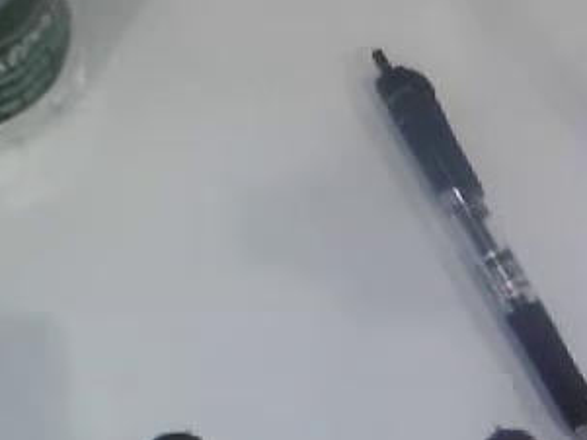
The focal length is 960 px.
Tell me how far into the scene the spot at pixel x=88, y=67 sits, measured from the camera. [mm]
approx. 296 mm

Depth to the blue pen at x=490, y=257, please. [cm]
approx. 28.7 cm

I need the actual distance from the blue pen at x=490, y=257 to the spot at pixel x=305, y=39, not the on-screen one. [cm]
approx. 9.1 cm

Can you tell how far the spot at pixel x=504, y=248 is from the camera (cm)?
approx. 28.9 cm

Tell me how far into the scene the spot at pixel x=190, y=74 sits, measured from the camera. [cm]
approx. 29.9 cm

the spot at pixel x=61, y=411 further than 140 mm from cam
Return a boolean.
true

